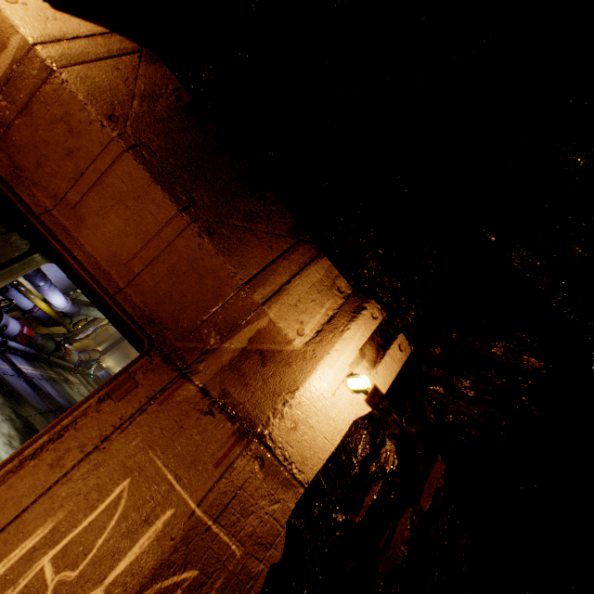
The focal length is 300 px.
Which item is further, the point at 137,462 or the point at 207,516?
the point at 137,462

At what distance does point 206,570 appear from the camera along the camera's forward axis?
1687 millimetres

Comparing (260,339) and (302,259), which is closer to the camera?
(260,339)

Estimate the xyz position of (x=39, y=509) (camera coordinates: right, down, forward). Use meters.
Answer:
(-1.56, 1.28, 1.80)

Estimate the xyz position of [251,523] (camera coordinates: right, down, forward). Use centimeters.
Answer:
(-28, 141, 185)

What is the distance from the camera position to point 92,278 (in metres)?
2.53

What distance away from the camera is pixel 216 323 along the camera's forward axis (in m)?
2.50

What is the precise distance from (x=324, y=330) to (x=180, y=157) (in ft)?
6.24

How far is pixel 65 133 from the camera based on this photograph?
231cm

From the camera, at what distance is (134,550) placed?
1.64 meters

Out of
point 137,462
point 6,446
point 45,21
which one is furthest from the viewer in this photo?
point 6,446

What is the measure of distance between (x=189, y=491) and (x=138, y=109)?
2866 millimetres

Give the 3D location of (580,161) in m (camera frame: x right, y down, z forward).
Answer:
(1.44, -0.69, 1.51)

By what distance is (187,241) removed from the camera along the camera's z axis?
239 centimetres

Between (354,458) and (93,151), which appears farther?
(93,151)

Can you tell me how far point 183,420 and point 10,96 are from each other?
2.82 metres

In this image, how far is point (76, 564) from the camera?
1614 millimetres

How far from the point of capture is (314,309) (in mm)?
2639

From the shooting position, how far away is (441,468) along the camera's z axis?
2.32 m

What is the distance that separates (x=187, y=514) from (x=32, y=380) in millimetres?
12009

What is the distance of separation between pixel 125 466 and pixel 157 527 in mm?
446

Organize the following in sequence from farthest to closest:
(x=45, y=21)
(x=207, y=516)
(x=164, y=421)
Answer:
1. (x=45, y=21)
2. (x=164, y=421)
3. (x=207, y=516)

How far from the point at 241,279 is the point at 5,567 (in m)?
2.13
